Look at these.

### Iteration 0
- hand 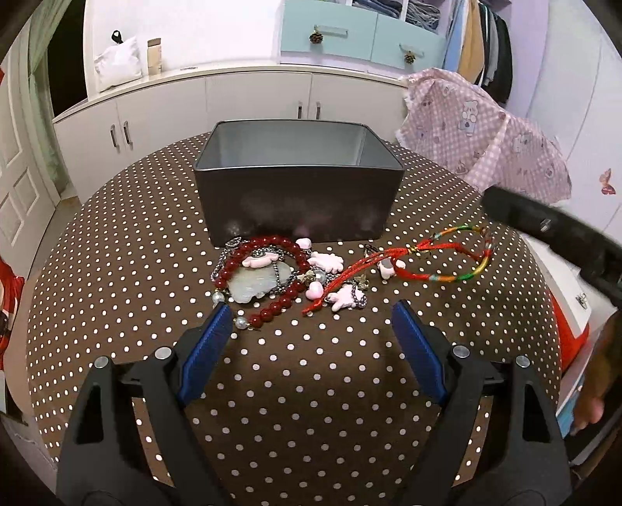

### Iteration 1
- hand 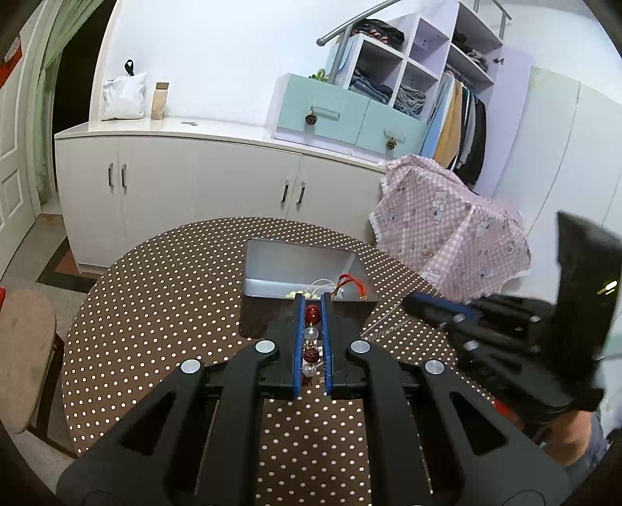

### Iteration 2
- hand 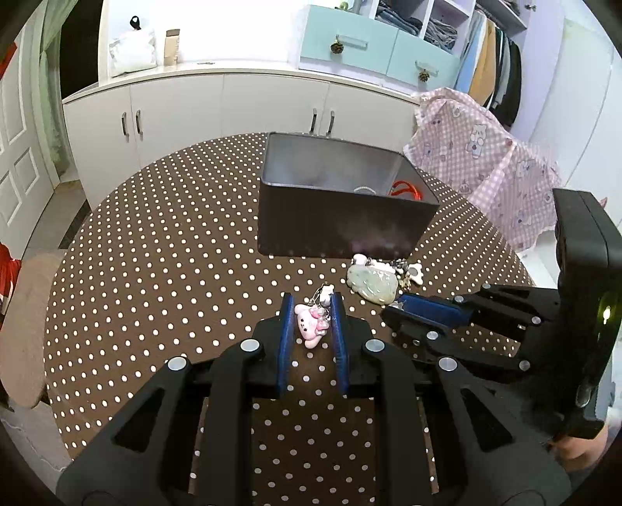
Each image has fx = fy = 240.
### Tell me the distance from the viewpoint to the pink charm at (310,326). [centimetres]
12.1 cm

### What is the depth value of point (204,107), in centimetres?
69.3 cm

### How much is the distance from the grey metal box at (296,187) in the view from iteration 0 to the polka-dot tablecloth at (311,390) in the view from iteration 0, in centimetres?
11.8 cm

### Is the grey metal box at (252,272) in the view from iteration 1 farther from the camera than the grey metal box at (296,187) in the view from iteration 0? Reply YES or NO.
YES

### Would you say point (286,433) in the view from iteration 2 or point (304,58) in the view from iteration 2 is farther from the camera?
Point (304,58) in the view from iteration 2

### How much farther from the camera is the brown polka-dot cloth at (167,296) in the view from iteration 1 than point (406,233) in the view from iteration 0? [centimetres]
3.2 cm

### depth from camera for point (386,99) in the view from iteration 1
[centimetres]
93.7 cm

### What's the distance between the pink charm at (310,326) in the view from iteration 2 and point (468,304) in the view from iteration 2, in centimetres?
10.9 cm

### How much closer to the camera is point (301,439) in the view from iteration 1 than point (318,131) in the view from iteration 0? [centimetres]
5.6 cm

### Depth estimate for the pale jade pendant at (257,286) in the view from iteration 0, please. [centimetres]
14.2 cm

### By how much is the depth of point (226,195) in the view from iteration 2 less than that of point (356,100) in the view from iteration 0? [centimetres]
55.8 cm

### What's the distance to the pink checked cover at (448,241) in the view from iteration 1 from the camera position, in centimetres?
73.6 cm

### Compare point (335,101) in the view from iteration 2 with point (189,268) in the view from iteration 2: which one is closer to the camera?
Point (189,268) in the view from iteration 2

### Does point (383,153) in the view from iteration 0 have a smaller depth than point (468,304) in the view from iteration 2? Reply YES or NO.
NO

